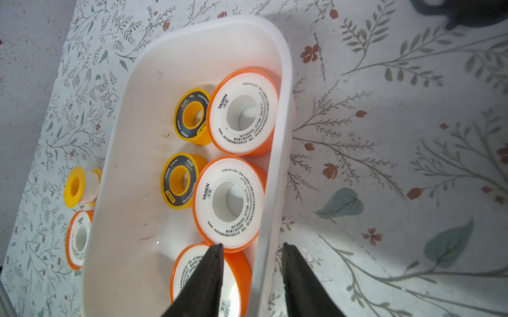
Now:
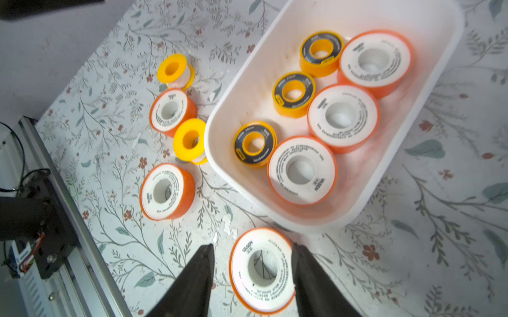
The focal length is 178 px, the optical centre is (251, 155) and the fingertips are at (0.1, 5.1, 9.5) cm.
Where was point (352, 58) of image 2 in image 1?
[220, 119]
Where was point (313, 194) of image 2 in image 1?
out of view
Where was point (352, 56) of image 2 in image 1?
[219, 116]
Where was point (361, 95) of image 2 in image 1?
[241, 166]
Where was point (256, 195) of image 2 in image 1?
out of view
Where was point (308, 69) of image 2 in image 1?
[189, 144]
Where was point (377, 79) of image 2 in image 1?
[252, 138]
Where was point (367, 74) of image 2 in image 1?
[240, 134]
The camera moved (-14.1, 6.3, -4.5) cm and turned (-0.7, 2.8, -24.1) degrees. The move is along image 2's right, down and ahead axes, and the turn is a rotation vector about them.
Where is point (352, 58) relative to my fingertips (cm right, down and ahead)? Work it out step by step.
In image 1: (220, 119)
Lens distortion: small
Corrected for the turn = (220, 119) rotated by (0.7, -2.8, 24.1) degrees = (229, 105)
Disparity in x = 229 - 352 = -123 px
Pixels from centre = 229 - 251 = -22 px
Depth = (focal length * move right - pixels from centre * move ahead) / disparity = (178 * (-14.1) - (-22) * (-4.5)) / (-123) = (-2509.8 - 99) / (-123) = -2608.8 / (-123) = 21.2 cm
Right of the camera ≈ 12.0 cm
Down from the camera ≈ -10.8 cm
From the fingertips = (right, down, depth) - fingertips = (12.0, -10.8, 21.2) - (0.1, 5.1, 9.5) = (11.9, -15.9, 11.7) cm
Between the fingers? no
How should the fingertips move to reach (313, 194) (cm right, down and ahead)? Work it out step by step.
In image 1: out of view, so can't triangulate
Estimated depth ≈ 18.0 cm
Right of the camera ≈ 6.3 cm
Down from the camera ≈ 3.7 cm
From the fingertips = (right, down, depth) - fingertips = (6.3, 3.7, 18.0) - (0.1, 5.1, 9.5) = (6.2, -1.4, 8.5) cm
Between the fingers? no
